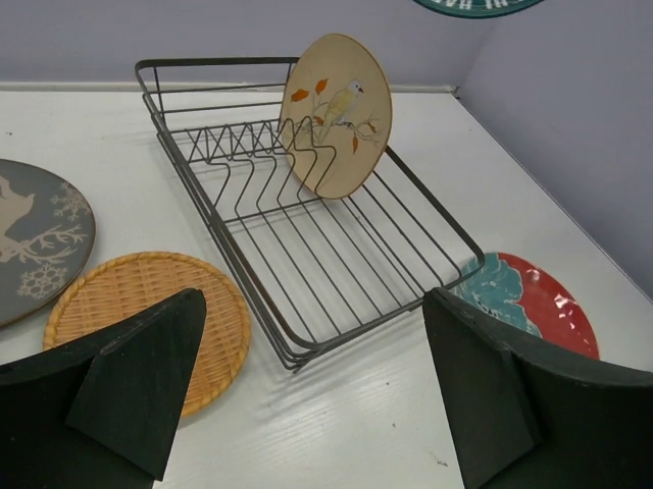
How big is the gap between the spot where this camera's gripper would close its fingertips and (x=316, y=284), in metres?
0.331

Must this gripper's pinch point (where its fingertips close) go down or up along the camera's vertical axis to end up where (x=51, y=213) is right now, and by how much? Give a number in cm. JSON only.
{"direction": "up", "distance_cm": 5.5}

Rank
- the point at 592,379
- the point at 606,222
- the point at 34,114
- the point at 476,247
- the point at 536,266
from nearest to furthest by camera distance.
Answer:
the point at 592,379
the point at 476,247
the point at 34,114
the point at 536,266
the point at 606,222

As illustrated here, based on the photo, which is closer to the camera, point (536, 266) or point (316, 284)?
point (316, 284)

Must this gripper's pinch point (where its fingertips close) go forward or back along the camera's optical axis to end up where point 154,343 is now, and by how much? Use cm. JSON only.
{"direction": "back", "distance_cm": 4.2}

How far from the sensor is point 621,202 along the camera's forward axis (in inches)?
28.68

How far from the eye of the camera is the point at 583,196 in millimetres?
786

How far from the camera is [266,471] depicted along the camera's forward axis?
1.129ft

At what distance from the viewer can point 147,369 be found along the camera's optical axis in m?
0.104

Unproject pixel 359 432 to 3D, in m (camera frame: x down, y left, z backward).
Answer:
(0.179, -0.030, -0.389)

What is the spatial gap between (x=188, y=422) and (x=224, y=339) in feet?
0.259

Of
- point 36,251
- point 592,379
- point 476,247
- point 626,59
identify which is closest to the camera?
point 592,379

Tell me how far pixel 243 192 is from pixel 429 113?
51.6 cm

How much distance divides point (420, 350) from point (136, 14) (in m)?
0.591

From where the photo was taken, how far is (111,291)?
0.385m

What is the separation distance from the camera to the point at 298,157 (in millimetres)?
567

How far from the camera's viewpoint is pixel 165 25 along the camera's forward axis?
1.897ft

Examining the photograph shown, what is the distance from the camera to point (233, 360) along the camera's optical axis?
37.8 centimetres

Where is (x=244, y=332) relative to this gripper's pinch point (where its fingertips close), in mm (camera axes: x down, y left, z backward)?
(66, 79, -247)

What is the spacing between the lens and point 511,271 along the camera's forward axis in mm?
578

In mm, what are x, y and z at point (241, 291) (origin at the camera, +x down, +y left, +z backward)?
(46, 97, -437)

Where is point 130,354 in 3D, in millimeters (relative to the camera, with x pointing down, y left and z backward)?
(25, 48, -95)

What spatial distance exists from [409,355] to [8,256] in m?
0.426

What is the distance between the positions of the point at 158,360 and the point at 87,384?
3.2 centimetres

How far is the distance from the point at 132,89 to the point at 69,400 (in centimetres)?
64.6

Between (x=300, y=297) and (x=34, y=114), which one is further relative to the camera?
(x=34, y=114)

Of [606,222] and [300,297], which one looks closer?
[300,297]
